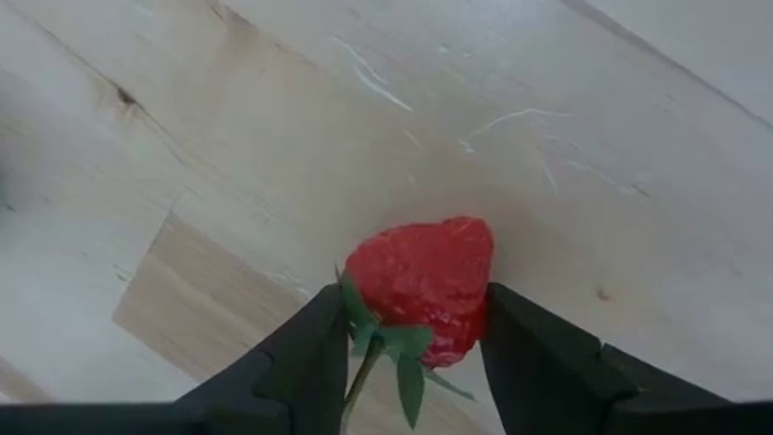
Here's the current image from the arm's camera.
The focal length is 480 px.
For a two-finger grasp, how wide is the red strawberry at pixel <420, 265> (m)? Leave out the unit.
0.025

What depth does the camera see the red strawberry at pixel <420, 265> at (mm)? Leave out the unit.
99

